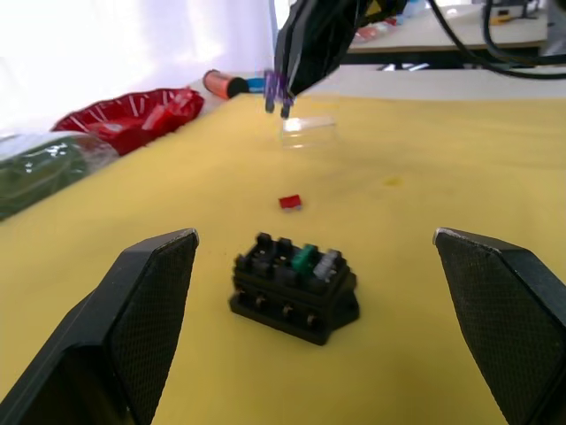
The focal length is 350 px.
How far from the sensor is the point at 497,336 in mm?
72

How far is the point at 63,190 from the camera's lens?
1.353 ft

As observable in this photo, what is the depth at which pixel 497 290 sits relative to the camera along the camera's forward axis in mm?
72

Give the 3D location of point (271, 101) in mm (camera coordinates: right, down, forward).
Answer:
(-6, -57, 179)

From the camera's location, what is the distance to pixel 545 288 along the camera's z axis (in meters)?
0.064

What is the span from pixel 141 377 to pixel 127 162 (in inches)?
17.26

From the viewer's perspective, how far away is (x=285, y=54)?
170 mm

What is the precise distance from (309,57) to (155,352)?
0.466 feet

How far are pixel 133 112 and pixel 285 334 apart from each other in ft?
1.885

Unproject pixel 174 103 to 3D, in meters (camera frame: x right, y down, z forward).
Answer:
(-0.187, -0.189, 0.601)

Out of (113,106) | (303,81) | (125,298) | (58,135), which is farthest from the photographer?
(113,106)

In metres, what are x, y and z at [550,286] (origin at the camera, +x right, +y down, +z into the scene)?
(0.050, 0.014, 0.064)

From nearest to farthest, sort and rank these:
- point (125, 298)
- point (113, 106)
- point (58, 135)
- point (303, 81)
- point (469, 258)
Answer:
point (125, 298), point (469, 258), point (303, 81), point (58, 135), point (113, 106)

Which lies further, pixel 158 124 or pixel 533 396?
pixel 158 124

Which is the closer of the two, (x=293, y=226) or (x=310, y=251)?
(x=310, y=251)

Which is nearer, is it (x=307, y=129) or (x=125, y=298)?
(x=125, y=298)

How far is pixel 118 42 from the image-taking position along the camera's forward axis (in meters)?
0.803

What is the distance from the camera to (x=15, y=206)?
376 mm

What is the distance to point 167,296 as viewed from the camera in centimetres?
7.7

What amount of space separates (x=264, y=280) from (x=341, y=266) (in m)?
0.044

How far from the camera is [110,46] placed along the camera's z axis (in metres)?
0.788

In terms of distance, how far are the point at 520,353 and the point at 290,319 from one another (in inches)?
5.44

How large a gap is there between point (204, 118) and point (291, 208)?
0.330m
